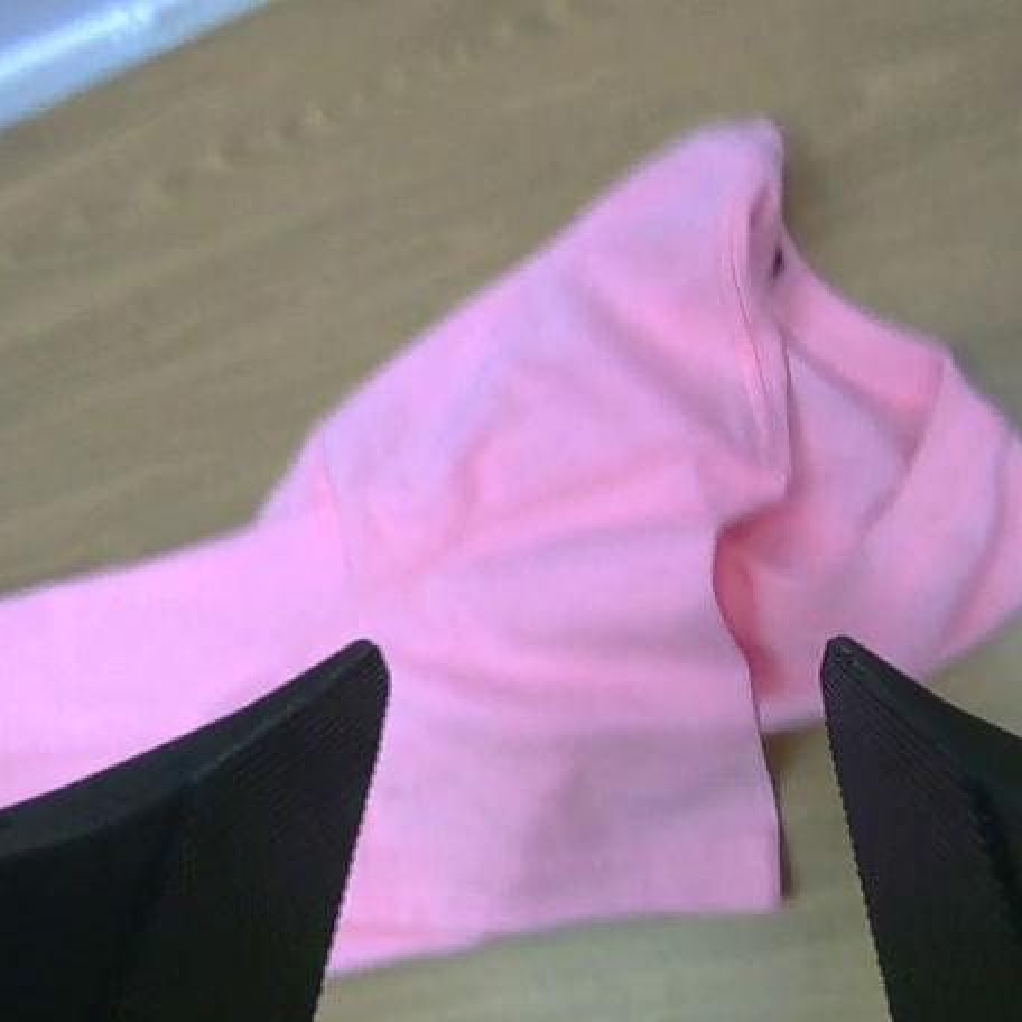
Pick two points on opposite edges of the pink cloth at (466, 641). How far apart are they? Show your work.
Real span ≈ 20.2 cm
Edges: (328, 419), (636, 913)
Apparent span = √((636 - 328)² + (913 - 419)²) = 582 px
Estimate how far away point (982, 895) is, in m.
0.08
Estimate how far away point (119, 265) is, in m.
0.38
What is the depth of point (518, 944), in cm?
29.7
